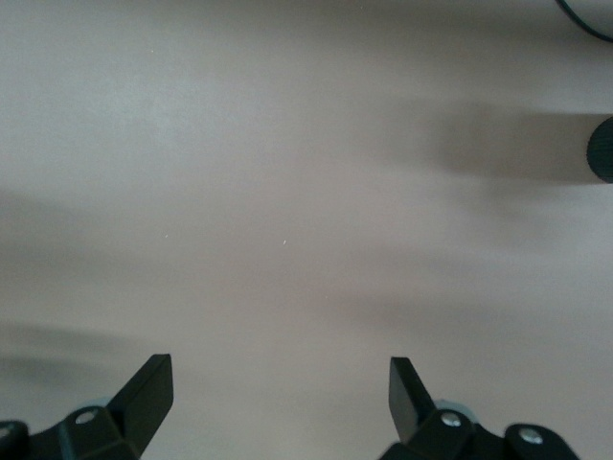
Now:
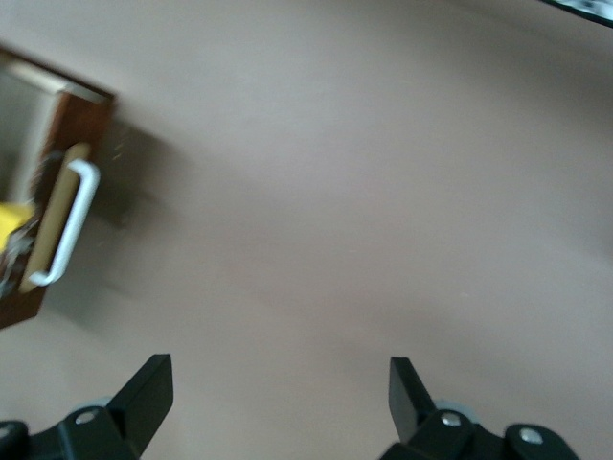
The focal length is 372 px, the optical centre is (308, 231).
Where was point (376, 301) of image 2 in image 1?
[206, 281]
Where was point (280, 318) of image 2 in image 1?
[123, 330]
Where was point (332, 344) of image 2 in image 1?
[182, 336]
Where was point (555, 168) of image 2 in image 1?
[317, 98]
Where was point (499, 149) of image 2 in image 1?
[261, 96]
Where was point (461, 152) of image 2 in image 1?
[228, 111]
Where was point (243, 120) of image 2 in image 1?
[4, 146]
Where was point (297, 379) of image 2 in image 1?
hidden
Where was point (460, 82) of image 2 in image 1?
[201, 42]
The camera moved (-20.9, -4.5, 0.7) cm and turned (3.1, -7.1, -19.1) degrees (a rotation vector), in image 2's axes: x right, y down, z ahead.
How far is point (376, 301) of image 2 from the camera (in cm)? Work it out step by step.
Same point in image 1: (206, 281)
Lens distortion: small
Without the rotation = (206, 281) rotated by (-3.1, 7.1, 19.1) degrees = (239, 272)
Shift in x = 239 - 376 = -137 px
Pixels from centre = 239 - 308 = -69 px
Depth = (focal length × move right - pixels from centre × move ahead) / shift = (372 × (-20.9) - (-69) × 0.7) / (-137) = (-7774.8 - (-48.3)) / (-137) = -7726.5 / (-137) = 56.4 cm
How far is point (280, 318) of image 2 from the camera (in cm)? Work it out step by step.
Same point in image 1: (123, 330)
Lens distortion: small
Without the rotation = (123, 330) rotated by (-3.1, 7.1, 19.1) degrees = (151, 289)
Shift in x = 151 - 280 = -129 px
Pixels from centre = 151 - 308 = -157 px
Depth = (focal length × move right - pixels from centre × move ahead) / shift = (372 × (-20.9) - (-157) × 0.7) / (-129) = (-7774.8 - (-109.9)) / (-129) = -7664.9 / (-129) = 59.4 cm
